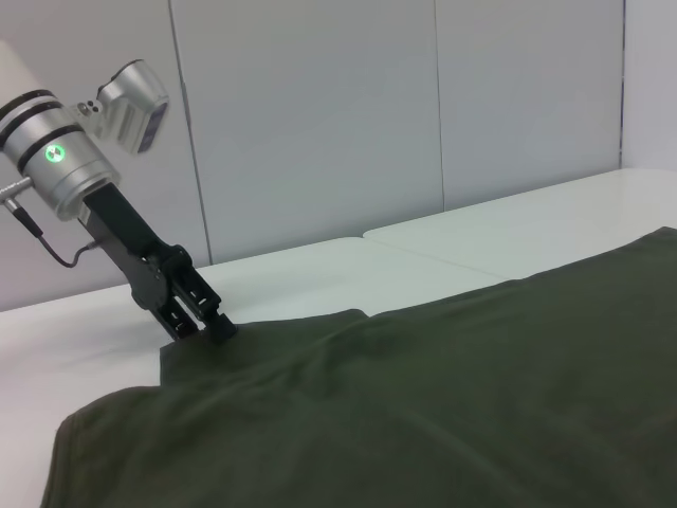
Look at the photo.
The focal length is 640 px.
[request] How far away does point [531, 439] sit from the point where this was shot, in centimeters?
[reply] Roughly 35.6 cm from the viewpoint.
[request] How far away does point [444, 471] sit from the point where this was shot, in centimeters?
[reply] Roughly 33.3 cm from the viewpoint.
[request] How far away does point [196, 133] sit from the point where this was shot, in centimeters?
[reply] Roughly 79.2 cm from the viewpoint.
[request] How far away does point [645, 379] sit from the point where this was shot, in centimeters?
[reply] Roughly 41.7 cm from the viewpoint.
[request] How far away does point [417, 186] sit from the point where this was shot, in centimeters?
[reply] Roughly 98.5 cm from the viewpoint.
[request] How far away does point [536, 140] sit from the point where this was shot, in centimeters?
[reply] Roughly 108.8 cm from the viewpoint.
